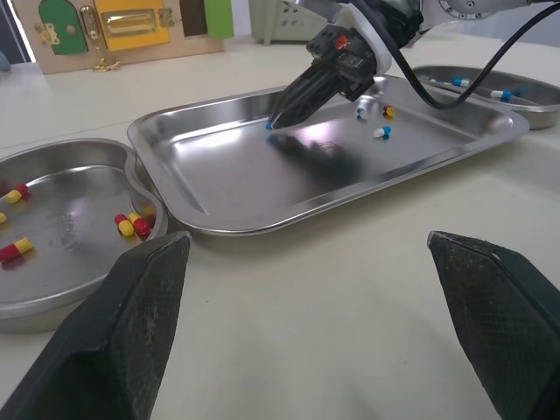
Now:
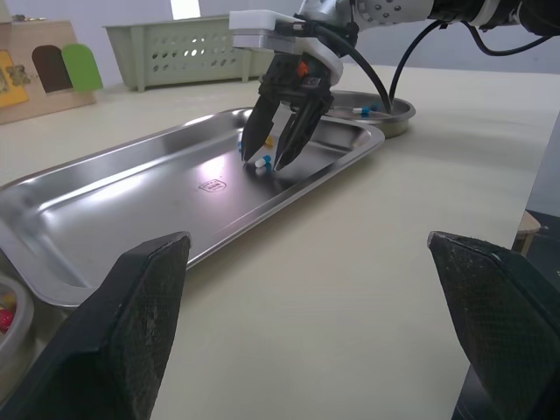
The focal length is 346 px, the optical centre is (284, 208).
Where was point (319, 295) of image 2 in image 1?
[423, 276]
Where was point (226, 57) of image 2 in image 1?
hidden
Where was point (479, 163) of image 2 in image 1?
out of view
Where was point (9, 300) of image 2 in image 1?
[148, 211]
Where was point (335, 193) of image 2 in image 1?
[455, 179]
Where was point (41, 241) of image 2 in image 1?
[172, 168]
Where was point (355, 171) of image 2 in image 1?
[482, 160]
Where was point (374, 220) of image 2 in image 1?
[496, 215]
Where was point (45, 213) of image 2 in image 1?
[175, 145]
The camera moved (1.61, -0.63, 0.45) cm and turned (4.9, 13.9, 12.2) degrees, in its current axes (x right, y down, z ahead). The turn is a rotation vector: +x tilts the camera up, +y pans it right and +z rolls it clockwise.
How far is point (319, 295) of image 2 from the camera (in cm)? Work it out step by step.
Match in image 1: (423, 276)
Lens distortion: small
With the camera's turn undone = (423, 276) rotated by (-4.9, -13.9, -12.2) degrees = (348, 281)
Parallax in x = 348 − 319 = 29 px
Pixels from centre = 348 − 284 = 64 px
Depth = (focal length × move right − pixels from centre × move ahead) ÷ parallax = (346 × 1.61 − 64 × 0.45) ÷ 29 = (557.06 − 28.8) ÷ 29 = 528.26 ÷ 29 = 18.2 cm
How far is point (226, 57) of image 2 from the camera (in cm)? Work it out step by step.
Match in image 1: hidden, so can't triangulate
Depth ≈ 64.8 cm
